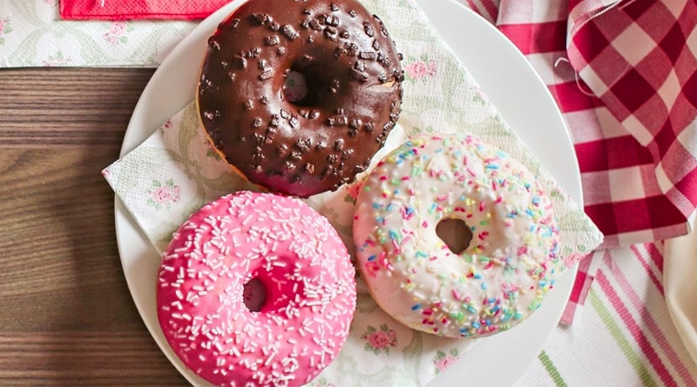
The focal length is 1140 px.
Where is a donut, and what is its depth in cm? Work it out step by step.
Position in the image: (431, 262)
Edge pixels: (375, 168), (536, 309)
Apparent size = √((536 − 375)² + (309 − 168)²) = 214 px
Actual size ≈ 9.1 cm
Depth = focal length × actual size ÷ apparent size = 1140 × 9.1 ÷ 214 = 48.5 cm
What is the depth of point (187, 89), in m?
0.495
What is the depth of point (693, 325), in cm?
55.4
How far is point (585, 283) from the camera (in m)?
0.542
